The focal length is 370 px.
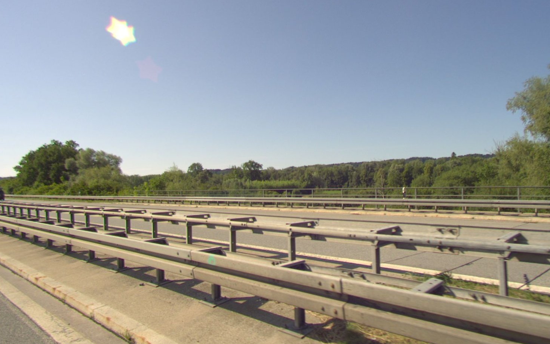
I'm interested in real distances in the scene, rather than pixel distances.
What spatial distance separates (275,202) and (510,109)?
2541 cm

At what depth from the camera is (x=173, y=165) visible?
2091 inches

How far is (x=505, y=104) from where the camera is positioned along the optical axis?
114 ft

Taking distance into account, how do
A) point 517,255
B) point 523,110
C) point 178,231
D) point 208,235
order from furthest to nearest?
point 523,110, point 178,231, point 208,235, point 517,255

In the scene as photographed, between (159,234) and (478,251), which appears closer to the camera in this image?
(478,251)

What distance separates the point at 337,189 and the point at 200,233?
12.5m

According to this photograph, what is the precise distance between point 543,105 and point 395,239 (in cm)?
3497

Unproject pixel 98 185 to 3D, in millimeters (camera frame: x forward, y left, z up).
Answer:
(71847, 32614, -2482)

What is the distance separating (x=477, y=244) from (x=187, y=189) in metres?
51.2

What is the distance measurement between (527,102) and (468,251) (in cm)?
3758

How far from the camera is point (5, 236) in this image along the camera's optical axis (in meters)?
12.3

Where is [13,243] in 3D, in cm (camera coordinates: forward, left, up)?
(1054, 703, -187)

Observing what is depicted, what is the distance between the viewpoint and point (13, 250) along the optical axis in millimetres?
9541

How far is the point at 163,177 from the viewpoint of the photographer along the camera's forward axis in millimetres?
52426

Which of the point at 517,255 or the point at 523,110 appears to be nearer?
the point at 517,255

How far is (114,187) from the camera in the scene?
7273 cm

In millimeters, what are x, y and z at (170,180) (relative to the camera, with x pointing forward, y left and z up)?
(51783, 14054, -1189)

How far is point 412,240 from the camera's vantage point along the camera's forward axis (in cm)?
375

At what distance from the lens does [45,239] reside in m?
10.4

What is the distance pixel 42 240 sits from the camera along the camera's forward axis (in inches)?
413

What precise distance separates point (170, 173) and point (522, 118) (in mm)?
42177

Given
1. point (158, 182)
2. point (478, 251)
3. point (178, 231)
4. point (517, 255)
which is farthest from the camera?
point (158, 182)

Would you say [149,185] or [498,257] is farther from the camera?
[149,185]
